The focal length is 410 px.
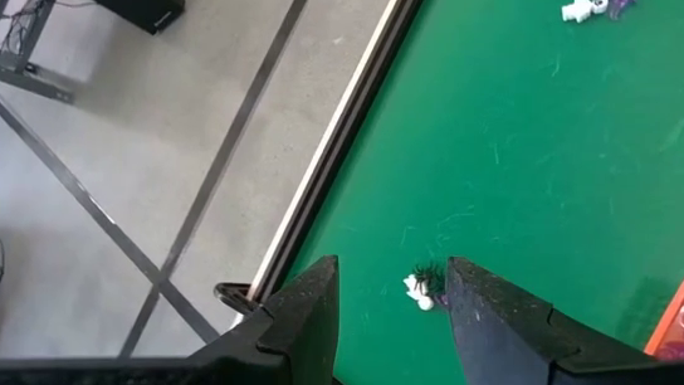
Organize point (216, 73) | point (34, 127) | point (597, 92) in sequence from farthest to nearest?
point (34, 127), point (216, 73), point (597, 92)

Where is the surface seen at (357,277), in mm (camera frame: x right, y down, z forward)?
(17, 89, 423)

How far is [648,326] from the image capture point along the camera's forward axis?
29.4 cm

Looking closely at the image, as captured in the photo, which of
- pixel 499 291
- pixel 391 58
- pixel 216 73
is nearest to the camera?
pixel 499 291

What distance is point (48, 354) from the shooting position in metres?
2.17

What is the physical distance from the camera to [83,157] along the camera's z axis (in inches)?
91.91

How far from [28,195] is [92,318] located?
42.84 inches

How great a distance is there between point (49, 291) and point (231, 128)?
1.49 meters

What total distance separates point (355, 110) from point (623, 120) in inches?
9.93

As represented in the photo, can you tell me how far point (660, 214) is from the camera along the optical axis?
304 millimetres

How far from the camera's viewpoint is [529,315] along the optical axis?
0.231 ft

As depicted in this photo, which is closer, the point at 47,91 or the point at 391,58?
the point at 391,58

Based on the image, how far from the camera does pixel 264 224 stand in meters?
1.57

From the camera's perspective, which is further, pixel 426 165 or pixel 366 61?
pixel 366 61

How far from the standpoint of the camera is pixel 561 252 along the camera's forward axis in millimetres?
333

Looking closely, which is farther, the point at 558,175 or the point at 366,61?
the point at 366,61

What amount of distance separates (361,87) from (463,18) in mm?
126

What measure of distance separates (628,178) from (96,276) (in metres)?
2.33

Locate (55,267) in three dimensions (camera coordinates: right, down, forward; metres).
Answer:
(-1.585, 0.415, 2.286)

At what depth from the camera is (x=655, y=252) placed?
0.987ft

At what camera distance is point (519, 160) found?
36.5cm

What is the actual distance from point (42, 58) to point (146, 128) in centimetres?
135.5

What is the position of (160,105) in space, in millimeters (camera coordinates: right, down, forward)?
(-905, -436, 2068)
